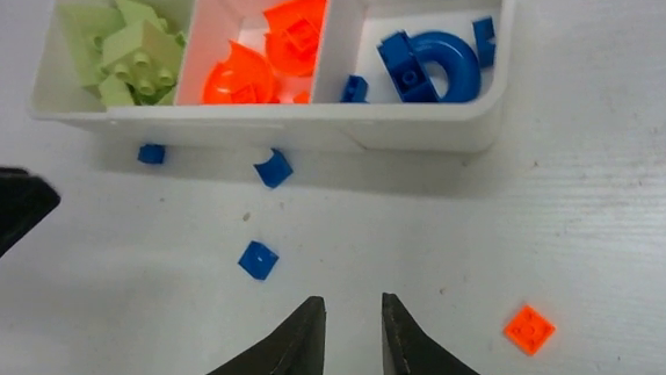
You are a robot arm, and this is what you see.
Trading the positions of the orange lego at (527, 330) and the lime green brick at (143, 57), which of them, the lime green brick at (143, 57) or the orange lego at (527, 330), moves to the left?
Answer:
the orange lego
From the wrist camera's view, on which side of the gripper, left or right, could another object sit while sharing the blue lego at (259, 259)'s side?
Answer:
left
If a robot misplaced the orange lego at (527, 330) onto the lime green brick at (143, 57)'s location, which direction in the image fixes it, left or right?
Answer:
right
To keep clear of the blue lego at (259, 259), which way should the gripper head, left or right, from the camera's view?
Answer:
right
